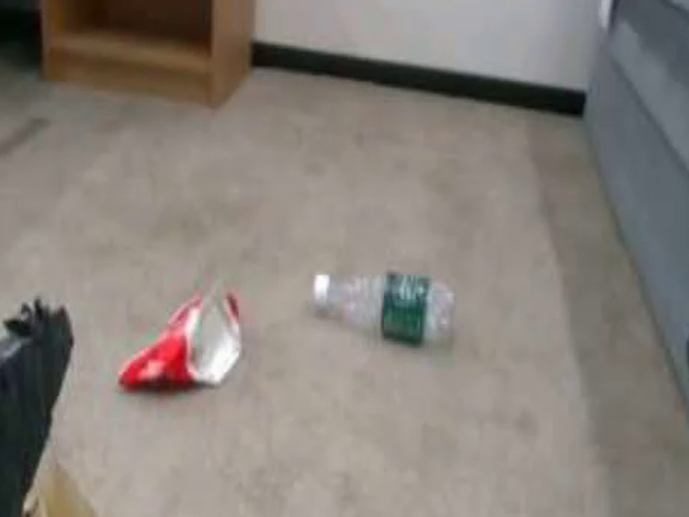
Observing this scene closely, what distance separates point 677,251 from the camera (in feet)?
3.15

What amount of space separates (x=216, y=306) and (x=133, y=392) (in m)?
0.12

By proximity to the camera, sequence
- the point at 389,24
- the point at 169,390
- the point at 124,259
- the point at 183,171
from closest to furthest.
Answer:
the point at 169,390
the point at 124,259
the point at 183,171
the point at 389,24

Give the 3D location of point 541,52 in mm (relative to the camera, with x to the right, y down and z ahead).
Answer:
(458, -359, 1777)

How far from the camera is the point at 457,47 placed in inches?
70.79

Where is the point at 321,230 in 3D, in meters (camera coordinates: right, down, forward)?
(-0.039, -0.031, 1.163)

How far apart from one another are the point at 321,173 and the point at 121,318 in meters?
0.53

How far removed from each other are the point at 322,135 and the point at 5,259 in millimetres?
694

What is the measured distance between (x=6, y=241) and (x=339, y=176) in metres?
0.57

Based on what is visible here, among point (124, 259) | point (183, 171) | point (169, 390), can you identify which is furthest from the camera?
point (183, 171)

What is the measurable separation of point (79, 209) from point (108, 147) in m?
0.23

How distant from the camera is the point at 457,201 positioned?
131.3 centimetres

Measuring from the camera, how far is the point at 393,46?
71.61 inches

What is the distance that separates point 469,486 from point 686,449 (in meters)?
0.27

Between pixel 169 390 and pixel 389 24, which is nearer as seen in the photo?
pixel 169 390

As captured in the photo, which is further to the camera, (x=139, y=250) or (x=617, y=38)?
(x=617, y=38)

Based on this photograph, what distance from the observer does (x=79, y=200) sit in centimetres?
115.6

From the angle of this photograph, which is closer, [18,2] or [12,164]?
[12,164]

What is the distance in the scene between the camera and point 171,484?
682mm

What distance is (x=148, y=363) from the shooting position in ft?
2.57

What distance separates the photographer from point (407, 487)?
0.72m

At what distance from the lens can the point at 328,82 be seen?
1.82 m

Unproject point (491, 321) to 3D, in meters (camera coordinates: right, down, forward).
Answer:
(0.196, 0.065, 0.999)
